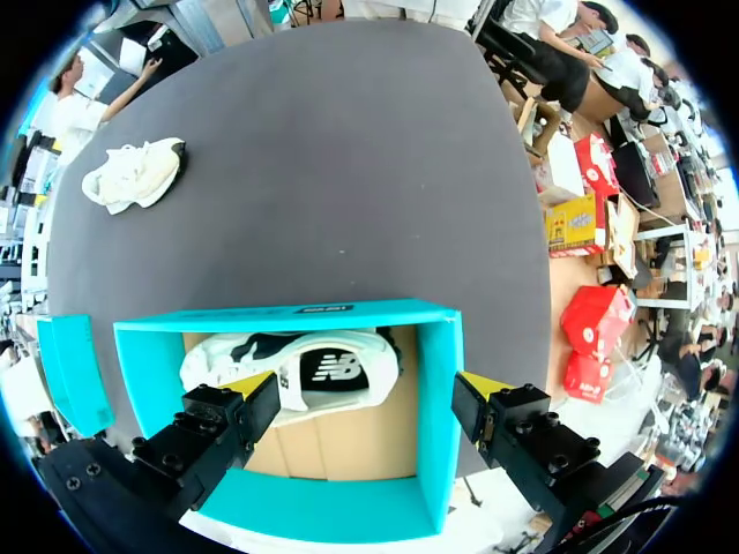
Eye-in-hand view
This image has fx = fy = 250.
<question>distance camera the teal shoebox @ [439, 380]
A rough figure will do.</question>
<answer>21 cm</answer>
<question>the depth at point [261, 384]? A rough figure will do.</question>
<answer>9 cm</answer>
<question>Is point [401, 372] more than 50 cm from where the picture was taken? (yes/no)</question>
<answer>no</answer>
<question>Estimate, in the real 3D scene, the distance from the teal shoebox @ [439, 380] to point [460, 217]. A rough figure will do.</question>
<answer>22 cm</answer>
